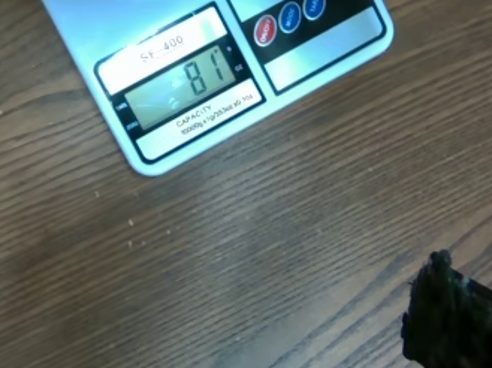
Query: The distance from the gripper fingertips to the scale at 211,23 is what? Tell me briefly.
Result: It measures 0.162 metres.
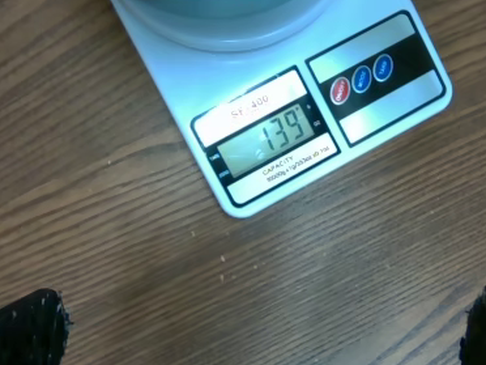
Query: The distance from the gripper fingertips to the display at 281,131 is what? Tell me briefly.
Result: It measures 0.151 metres.
